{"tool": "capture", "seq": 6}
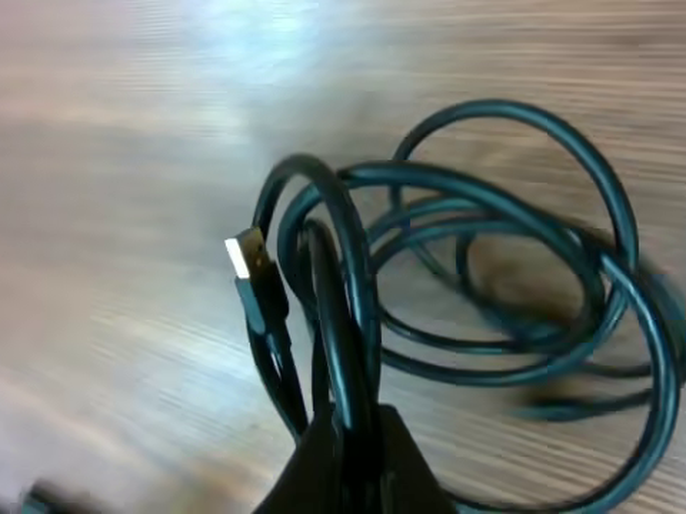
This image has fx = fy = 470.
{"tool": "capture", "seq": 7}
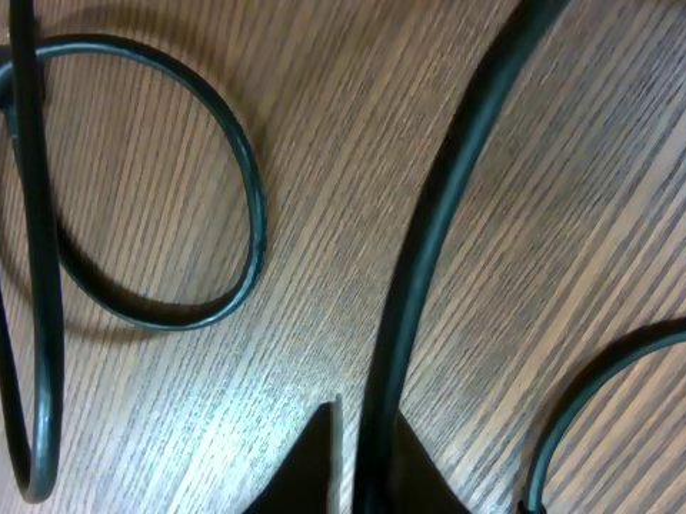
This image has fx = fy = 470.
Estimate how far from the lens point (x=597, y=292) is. 13.3 cm
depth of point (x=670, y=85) 11.6 cm
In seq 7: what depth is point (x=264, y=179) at 14.9 cm
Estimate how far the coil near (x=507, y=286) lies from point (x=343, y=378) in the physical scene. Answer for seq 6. 15.4 cm
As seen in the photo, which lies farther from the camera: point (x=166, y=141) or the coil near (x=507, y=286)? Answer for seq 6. Point (x=166, y=141)
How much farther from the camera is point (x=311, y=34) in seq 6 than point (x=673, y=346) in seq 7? 10.2 cm
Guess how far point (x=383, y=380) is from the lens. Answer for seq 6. 25.9 cm
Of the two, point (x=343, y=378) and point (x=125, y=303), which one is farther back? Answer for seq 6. Point (x=125, y=303)
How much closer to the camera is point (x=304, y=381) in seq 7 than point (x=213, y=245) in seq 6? 13.0 cm
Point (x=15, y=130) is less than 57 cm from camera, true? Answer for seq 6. Yes
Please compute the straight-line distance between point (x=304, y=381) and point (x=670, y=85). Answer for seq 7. 14.1 cm
